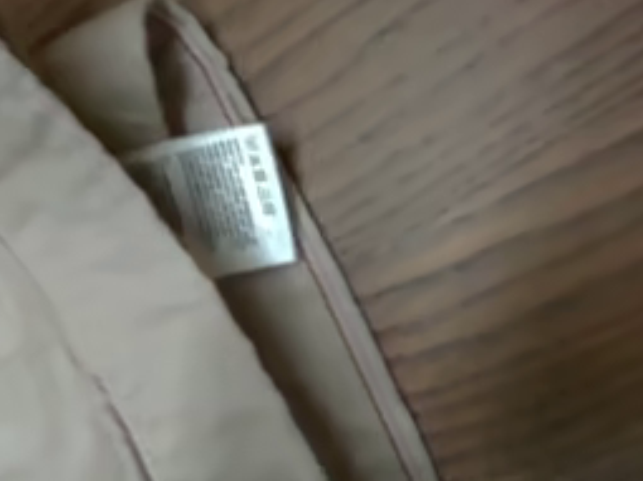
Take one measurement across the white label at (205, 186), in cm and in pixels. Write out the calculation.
True span ≈ 3.8 cm
Endpoints: (193, 137), (227, 273)
Apparent span = √((227 − 193)² + (273 − 137)²) = 140 px
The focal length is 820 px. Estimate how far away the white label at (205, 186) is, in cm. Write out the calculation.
Distance from the camera = focal length × true span ÷ apparent span = 820 × 3.8 ÷ 140 = 22.3 cm
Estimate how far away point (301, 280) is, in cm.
22.1
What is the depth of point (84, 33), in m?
0.232
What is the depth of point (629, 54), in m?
0.193
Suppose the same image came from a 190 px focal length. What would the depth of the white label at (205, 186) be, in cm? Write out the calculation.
Distance from the camera = focal length × true span ÷ apparent span = 190 × 3.8 ÷ 140 = 5.2 cm
